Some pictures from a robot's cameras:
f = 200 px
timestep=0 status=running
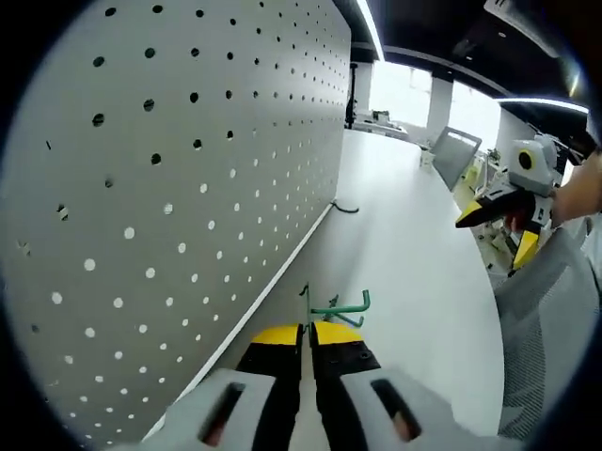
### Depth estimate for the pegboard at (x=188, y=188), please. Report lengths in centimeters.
9.3

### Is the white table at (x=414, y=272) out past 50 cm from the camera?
no

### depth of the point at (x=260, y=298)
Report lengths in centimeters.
21.7

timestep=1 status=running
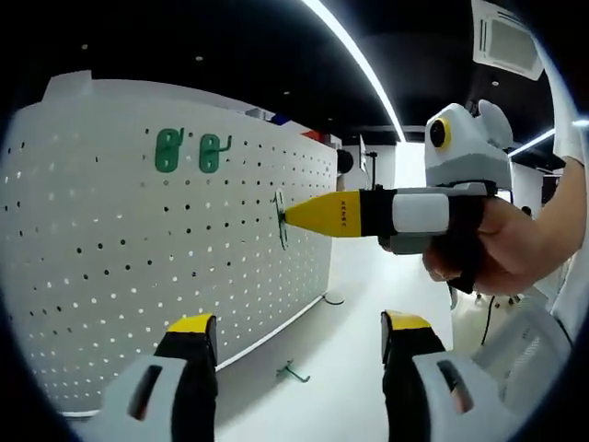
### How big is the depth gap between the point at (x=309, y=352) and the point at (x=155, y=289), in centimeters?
13.8

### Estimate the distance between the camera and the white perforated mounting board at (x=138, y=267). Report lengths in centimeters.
14.3

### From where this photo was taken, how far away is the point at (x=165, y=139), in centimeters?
14.7

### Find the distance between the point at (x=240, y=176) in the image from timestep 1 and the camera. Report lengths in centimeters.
23.5

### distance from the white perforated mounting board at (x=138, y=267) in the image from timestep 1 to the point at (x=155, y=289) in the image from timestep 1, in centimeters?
3.1

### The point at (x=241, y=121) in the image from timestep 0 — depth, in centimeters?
11.1

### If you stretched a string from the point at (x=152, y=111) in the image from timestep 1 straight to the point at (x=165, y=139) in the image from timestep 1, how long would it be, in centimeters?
3.5

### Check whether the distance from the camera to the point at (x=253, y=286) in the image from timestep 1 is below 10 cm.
no

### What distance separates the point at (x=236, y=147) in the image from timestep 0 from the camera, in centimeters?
11.7

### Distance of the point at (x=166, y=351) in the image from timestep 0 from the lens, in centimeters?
9.4

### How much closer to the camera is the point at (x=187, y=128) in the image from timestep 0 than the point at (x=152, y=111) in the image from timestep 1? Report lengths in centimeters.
4.8

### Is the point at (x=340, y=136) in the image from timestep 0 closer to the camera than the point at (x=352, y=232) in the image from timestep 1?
no

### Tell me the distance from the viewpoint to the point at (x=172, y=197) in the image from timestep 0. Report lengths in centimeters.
8.5

